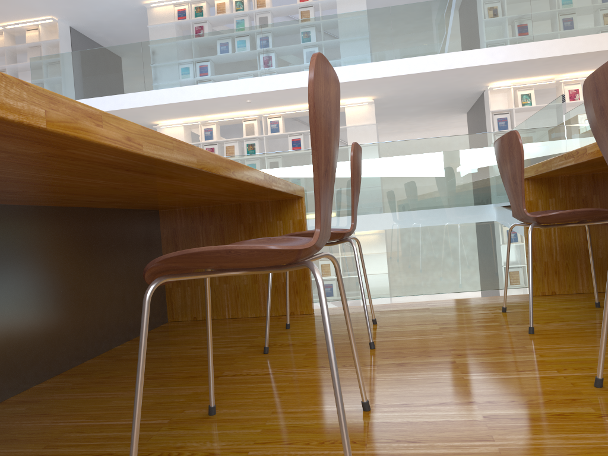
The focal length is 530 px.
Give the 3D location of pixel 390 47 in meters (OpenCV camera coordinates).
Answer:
(1.19, -2.48, 7.23)

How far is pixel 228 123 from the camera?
29.5 ft

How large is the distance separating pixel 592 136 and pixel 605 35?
5266 millimetres

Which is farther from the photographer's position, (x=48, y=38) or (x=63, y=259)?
(x=48, y=38)

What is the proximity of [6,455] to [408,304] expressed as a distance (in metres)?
1.84

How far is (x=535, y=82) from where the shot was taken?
309 inches

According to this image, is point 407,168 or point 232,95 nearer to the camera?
point 407,168

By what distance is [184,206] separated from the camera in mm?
2511

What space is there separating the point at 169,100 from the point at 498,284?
20.3ft

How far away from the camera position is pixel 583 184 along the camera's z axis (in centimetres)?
245

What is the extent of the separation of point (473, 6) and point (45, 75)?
20.7 ft

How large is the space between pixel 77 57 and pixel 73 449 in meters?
8.04

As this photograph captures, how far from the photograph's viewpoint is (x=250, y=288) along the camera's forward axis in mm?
2538

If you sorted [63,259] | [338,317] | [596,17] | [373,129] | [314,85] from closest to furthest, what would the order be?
[314,85] < [63,259] < [338,317] < [596,17] < [373,129]

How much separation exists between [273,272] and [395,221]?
1.69 m

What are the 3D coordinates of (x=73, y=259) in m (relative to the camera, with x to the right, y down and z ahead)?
(-0.82, 0.11, 1.87)

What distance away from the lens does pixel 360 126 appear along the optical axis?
8400 mm

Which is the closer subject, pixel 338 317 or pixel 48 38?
pixel 338 317

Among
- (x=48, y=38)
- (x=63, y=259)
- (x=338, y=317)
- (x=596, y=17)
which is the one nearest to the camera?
(x=63, y=259)

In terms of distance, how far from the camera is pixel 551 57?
270 inches

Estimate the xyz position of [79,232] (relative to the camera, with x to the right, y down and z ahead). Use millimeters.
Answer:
(-815, 16, 1916)

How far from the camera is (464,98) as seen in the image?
29.3 feet

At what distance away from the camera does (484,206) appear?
2.56 meters
